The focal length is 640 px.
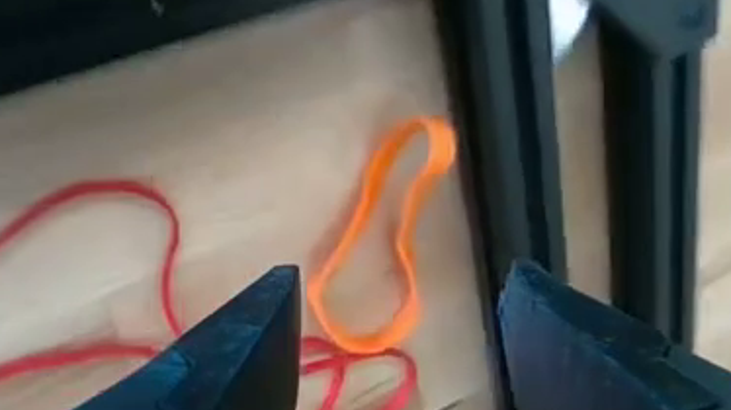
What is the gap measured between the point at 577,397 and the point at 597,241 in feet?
0.49

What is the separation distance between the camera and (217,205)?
15.1 cm

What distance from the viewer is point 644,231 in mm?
206

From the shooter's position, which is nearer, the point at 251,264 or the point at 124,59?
the point at 124,59

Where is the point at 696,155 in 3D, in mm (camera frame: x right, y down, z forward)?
(106, -16, 204)

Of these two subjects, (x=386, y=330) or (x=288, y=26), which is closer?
(x=288, y=26)

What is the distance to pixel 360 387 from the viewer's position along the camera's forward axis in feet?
0.63

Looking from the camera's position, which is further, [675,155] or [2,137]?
[675,155]

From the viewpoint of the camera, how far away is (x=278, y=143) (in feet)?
0.50

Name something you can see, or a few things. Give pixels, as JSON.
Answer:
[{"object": "orange band", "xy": [380, 231]}, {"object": "red band", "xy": [36, 287]}]

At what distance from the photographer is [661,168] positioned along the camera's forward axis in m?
0.20

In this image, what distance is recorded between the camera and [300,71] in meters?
0.15

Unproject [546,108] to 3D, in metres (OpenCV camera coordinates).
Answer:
(0.047, -0.025, 0.164)

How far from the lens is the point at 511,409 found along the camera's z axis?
223mm

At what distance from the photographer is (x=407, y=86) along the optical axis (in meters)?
0.16

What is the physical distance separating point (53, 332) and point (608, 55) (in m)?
0.17

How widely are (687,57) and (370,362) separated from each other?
5.07 inches

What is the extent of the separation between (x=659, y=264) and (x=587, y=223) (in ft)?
0.09
